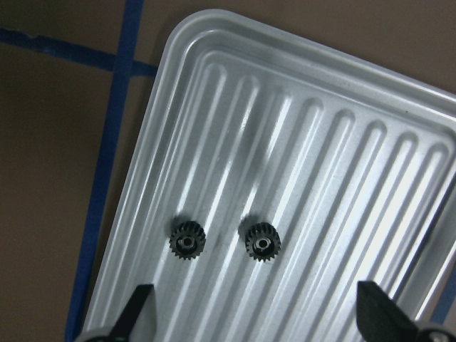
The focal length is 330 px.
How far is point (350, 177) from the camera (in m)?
0.205
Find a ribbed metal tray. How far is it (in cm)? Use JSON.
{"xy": [269, 126], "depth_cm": 19.9}
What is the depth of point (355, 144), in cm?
20.1
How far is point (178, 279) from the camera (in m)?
0.221
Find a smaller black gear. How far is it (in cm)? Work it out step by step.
Position in the image: (187, 240)
Edge pixels: (187, 221), (187, 258)
Apparent size = 258 - 221 = 37 px
Real size ≈ 2.3 cm
Depth = focal length * real size / apparent size = 330 * 2.3 / 37 = 20.5 cm
